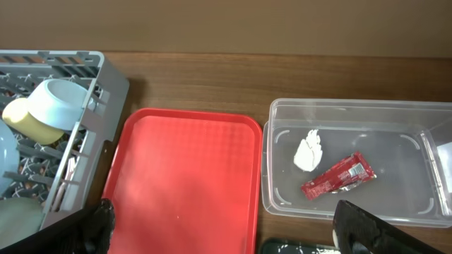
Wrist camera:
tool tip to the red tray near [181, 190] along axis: 28.3 cm
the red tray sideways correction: left 8.5 cm
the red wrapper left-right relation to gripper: right
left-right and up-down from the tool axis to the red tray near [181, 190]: left 8.5 cm / down 22.8 cm
